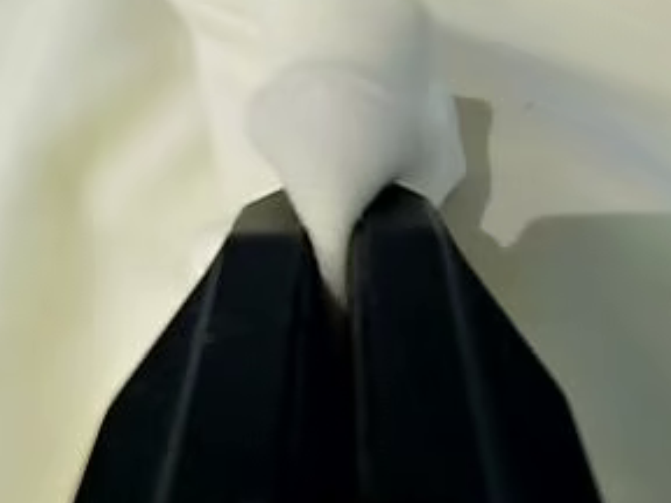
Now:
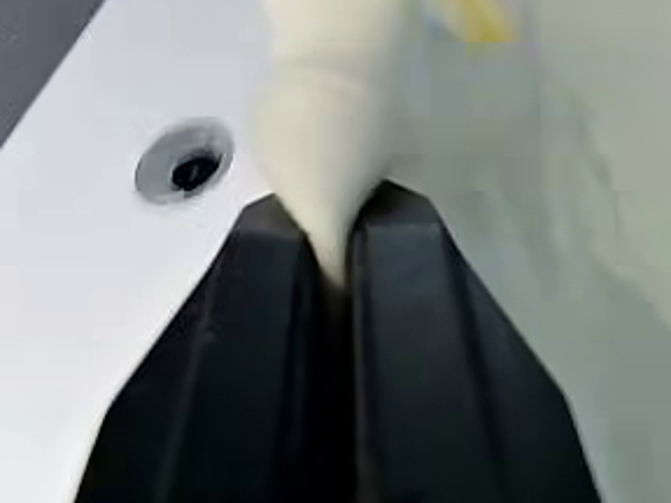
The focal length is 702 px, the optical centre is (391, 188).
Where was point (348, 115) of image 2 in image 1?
moved
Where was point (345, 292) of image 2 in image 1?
on the gripper
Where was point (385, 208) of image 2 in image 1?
on the gripper
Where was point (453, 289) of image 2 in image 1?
on the gripper
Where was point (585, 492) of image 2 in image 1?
on the gripper
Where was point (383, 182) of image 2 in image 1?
on the gripper
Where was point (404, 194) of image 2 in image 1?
on the gripper
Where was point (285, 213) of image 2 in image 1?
on the gripper
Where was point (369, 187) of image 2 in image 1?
on the gripper
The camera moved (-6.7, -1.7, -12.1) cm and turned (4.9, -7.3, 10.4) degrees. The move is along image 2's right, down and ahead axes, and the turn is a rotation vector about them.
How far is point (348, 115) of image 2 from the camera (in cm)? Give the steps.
Same point in image 1: it moved, so can't triangulate
Estimated depth ≈ 8.6 cm
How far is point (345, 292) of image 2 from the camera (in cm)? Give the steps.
Same point in image 1: it moves with the camera, so can't triangulate
Estimated depth ≈ 7.2 cm
